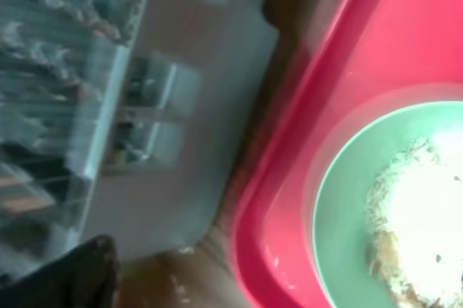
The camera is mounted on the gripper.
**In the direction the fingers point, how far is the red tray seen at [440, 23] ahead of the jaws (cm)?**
13.9 cm

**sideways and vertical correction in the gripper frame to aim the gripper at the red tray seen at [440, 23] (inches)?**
3.1 in right, then 1.1 in up

